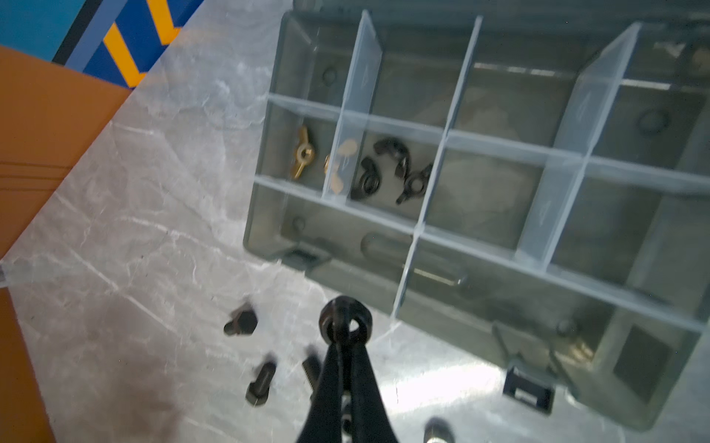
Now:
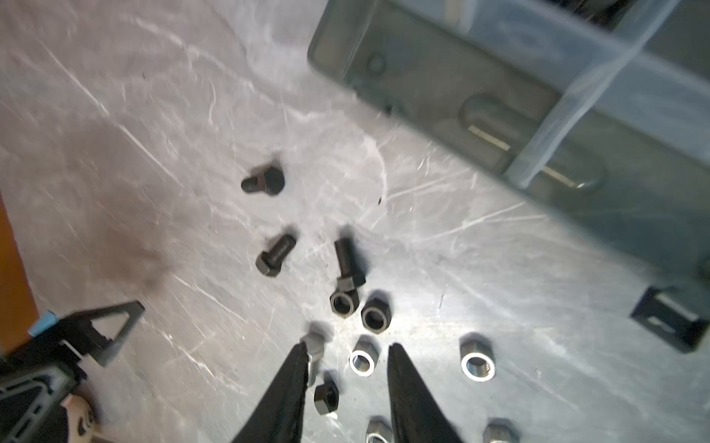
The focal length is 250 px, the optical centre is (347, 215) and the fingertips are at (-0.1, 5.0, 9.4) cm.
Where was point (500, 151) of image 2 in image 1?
[396, 267]
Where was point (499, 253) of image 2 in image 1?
[424, 344]
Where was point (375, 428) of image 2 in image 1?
out of view
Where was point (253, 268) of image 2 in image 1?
[246, 400]
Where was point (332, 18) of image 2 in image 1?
[257, 210]
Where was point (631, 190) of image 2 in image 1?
[489, 280]
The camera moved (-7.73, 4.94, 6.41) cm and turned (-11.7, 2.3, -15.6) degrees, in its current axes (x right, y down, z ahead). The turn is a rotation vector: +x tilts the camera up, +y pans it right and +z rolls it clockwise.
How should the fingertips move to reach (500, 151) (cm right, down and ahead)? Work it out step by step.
Same point in image 1: (396, 267)
Lens distortion: small
Corrected for the turn = (396, 267) rotated by (11.7, -2.3, 15.6) degrees = (376, 225)
Disparity in x = 376 - 500 = -124 px
Pixels from centre = 376 - 347 = 29 px
Depth = (focal length × move right - pixels from centre × move ahead) / disparity = (250 × (-7.73) - 29 × 6.41) / (-124) = (-1932.5 - 185.89) / (-124) = -2118.39 / (-124) = 17.1 cm
Right of the camera ≈ 10.5 cm
Down from the camera ≈ -4.1 cm
From the fingertips = (right, down, depth) - fingertips = (10.5, -4.1, 17.1) - (-0.1, 5.0, 9.4) = (10.6, -9.1, 7.7) cm
Would the fingertips close on that exact spot? no
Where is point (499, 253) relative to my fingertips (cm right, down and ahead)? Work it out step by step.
Same point in image 1: (424, 344)
Lens distortion: small
Corrected for the turn = (424, 344) rotated by (11.7, -2.3, 15.6) degrees = (380, 297)
Disparity in x = 380 - 499 = -119 px
Pixels from centre = 380 - 347 = 33 px
Depth = (focal length × move right - pixels from centre × move ahead) / disparity = (250 × (-7.73) - 33 × 6.41) / (-119) = (-1932.5 - 211.53) / (-119) = -2144.03 / (-119) = 18.0 cm
Right of the camera = (x - centre x) × depth / focal length = (499 - 347) × 18.0 / 250 = 10.9 cm
Down from the camera = (y - centre y) × depth / focal length = (253 - 215) × 18.0 / 250 = 2.7 cm
From the fingertips = (right, down, depth) - fingertips = (10.9, 2.7, 18.0) - (-0.1, 5.0, 9.4) = (11.0, -2.3, 8.6) cm
Would the fingertips close on that exact spot? no
